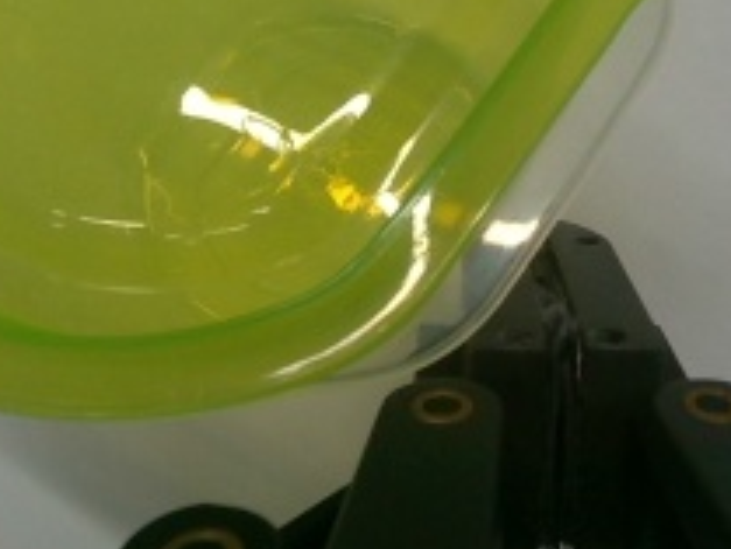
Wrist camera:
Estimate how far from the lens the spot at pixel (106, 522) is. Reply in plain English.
In this image, the depth of the spot at pixel (106, 522) is roughly 5.3 in.
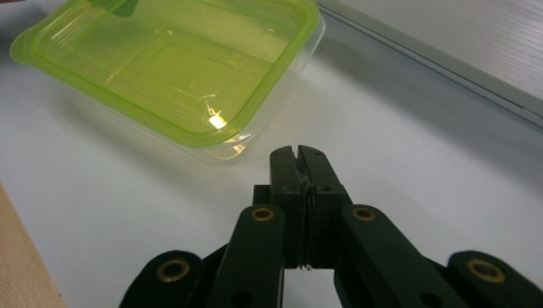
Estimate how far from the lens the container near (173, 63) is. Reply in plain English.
In this image, the depth of the container near (173, 63) is roughly 8.1 in.
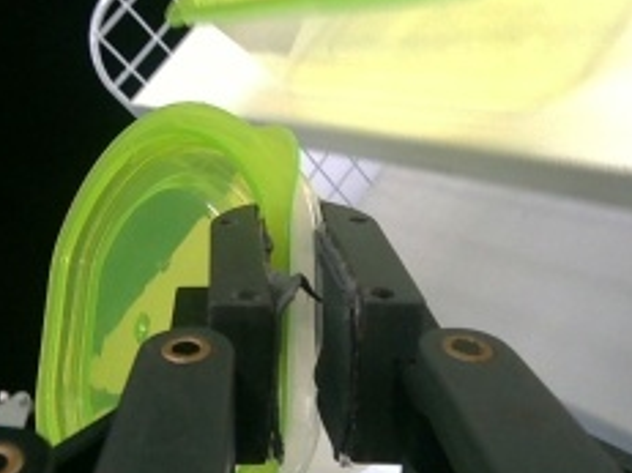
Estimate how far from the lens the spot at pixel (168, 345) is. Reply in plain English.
In this image, the depth of the spot at pixel (168, 345) is roughly 2.9 in.
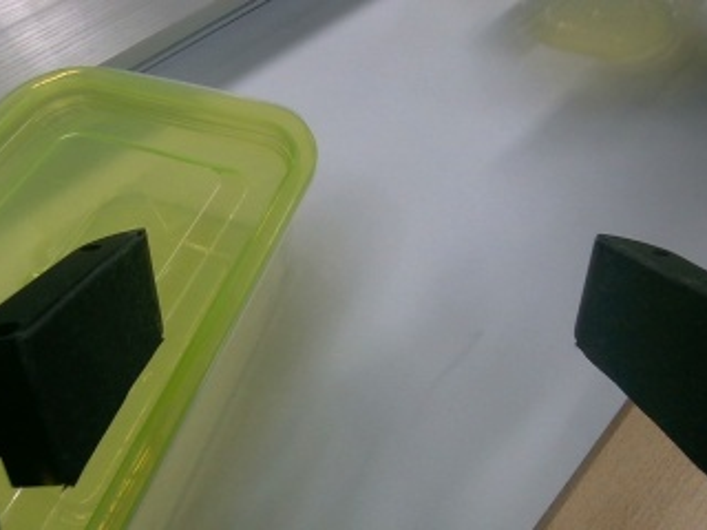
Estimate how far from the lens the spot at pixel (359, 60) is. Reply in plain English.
In this image, the depth of the spot at pixel (359, 60) is roughly 9.2 in.
